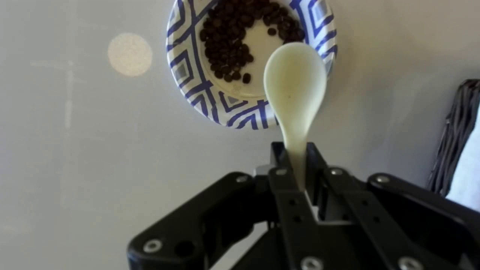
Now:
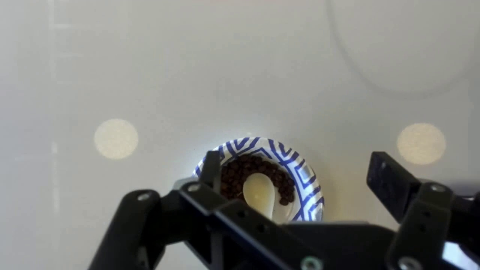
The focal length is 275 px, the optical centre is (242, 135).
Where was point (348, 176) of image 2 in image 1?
[373, 39]
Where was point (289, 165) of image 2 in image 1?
[302, 3]
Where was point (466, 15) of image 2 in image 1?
out of view
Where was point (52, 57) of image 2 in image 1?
out of view
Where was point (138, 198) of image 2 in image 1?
on the gripper
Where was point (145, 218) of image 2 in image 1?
on the gripper
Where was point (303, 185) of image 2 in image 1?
[315, 31]
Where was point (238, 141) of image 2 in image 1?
out of view
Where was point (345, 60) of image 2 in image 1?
out of view
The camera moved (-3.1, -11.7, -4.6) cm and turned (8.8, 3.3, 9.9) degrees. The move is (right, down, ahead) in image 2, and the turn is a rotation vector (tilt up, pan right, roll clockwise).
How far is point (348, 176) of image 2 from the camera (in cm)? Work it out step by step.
In image 1: (373, 39)
Lens distortion: small
Without the rotation = (373, 39) rotated by (-8.8, -3.3, -9.9) degrees = (335, 68)
Parallax in y = 68 − 176 = -108 px
Pixels from centre = 68 − 135 = -67 px
Depth = (focal length × move down − pixels from centre × move ahead) / parallax = (275 × (-11.7) − (-67) × (-4.6)) / (-108) = (-3217.5 − 308.2) / (-108) = -3525.7 / (-108) = 32.6 cm
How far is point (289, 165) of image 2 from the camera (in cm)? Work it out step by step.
In image 1: (302, 3)
Lens distortion: small
Without the rotation = (302, 3) rotated by (-8.8, -3.3, -9.9) degrees = (264, 46)
Parallax in y = 46 − 165 = -119 px
Pixels from centre = 46 − 135 = -89 px
Depth = (focal length × move down − pixels from centre × move ahead) / parallax = (275 × (-11.7) − (-89) × (-4.6)) / (-119) = (-3217.5 − 409.4) / (-119) = -3626.9 / (-119) = 30.5 cm
